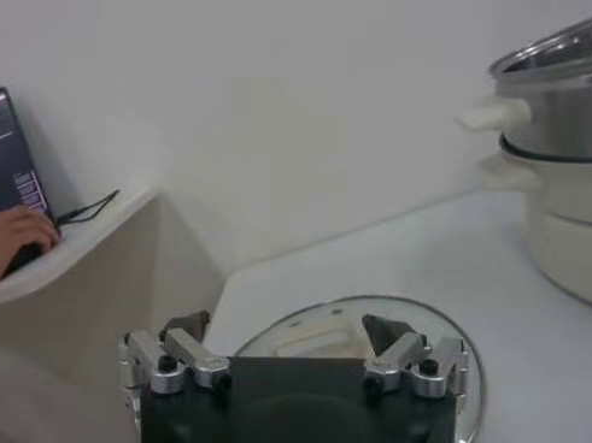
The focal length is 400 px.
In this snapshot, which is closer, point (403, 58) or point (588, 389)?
point (588, 389)

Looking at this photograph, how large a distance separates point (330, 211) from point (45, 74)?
53.2 cm

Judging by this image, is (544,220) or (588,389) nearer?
(588,389)

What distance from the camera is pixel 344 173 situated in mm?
671

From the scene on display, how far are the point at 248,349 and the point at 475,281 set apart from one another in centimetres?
27.5

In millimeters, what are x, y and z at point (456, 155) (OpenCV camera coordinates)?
(258, -106, 655)

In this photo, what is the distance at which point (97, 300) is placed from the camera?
761 mm

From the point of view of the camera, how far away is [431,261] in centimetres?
52.8

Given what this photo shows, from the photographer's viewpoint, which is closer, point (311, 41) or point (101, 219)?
point (101, 219)

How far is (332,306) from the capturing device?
0.501m

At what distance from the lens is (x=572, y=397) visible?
300 millimetres

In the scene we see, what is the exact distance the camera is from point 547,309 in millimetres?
384

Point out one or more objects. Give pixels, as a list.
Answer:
- round glass lid (357, 346)

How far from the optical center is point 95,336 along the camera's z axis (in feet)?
2.587

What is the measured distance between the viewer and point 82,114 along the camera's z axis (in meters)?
0.649

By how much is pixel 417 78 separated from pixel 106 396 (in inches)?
34.68

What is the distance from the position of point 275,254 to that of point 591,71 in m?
0.533

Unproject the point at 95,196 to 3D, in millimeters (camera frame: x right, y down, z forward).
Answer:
(-363, -45, 695)
